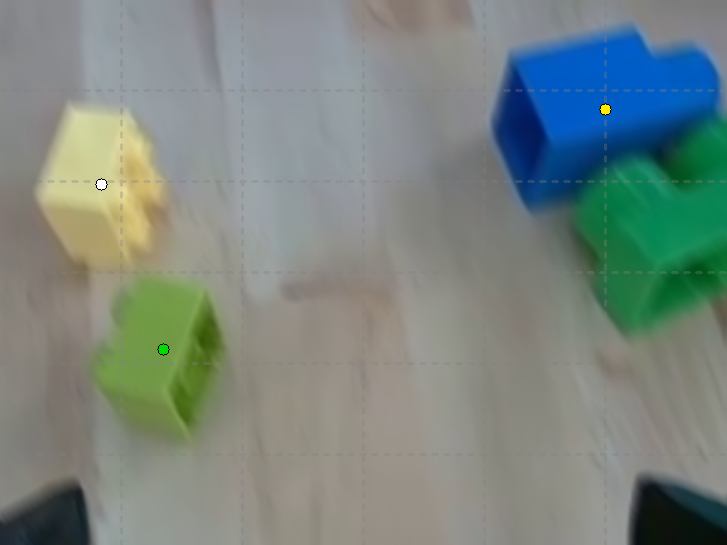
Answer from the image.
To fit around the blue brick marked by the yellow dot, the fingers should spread 3.6 centimetres.
